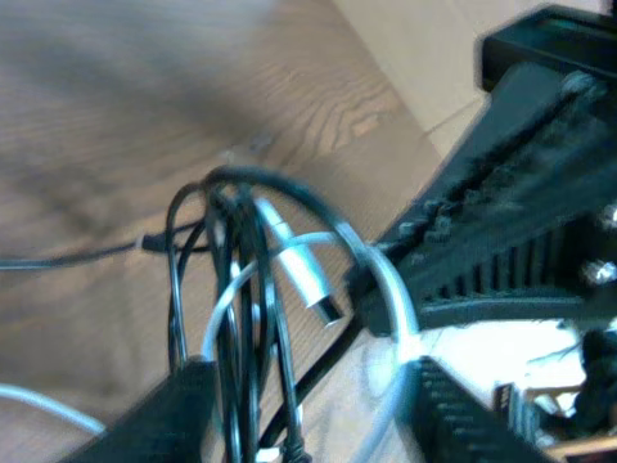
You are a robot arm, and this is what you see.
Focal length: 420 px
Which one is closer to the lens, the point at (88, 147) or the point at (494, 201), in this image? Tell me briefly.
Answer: Looks like the point at (494, 201).
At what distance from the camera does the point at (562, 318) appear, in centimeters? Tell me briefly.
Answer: Looks like 11.2 centimetres.
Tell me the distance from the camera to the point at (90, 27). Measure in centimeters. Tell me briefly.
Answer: Estimated at 34.6 centimetres.
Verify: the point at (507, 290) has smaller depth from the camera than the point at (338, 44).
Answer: yes
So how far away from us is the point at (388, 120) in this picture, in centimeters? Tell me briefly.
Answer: Close to 73.0 centimetres.
